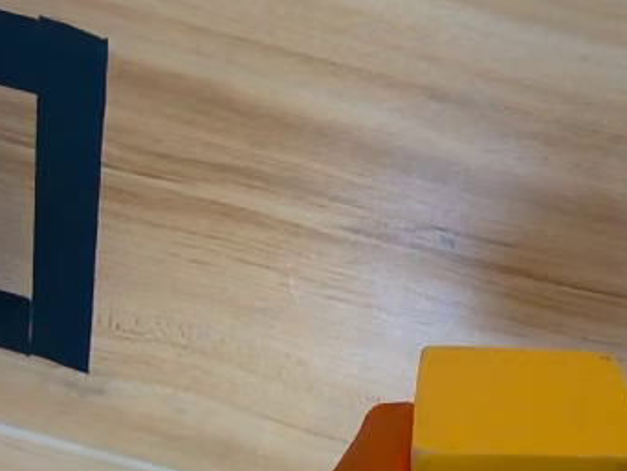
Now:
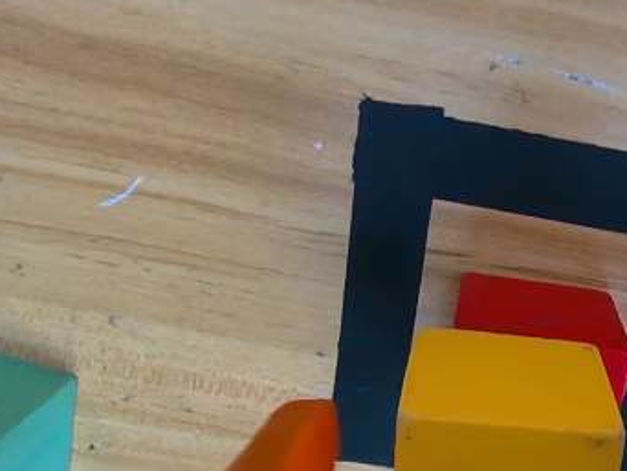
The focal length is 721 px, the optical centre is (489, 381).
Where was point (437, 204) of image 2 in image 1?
out of view
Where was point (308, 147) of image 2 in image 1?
out of view
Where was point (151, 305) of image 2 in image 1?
out of view
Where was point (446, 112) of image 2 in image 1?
out of view
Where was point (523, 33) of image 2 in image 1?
out of view
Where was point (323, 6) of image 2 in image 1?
out of view
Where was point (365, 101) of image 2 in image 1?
out of view
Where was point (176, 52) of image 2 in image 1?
out of view
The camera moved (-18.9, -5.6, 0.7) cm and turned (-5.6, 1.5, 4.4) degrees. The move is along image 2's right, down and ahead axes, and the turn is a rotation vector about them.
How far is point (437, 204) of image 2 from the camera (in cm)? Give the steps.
Same point in image 1: out of view, so can't triangulate
Estimated depth ~ 18.3 cm
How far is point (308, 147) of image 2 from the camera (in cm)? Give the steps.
Same point in image 1: out of view, so can't triangulate
Estimated depth ~ 17.7 cm
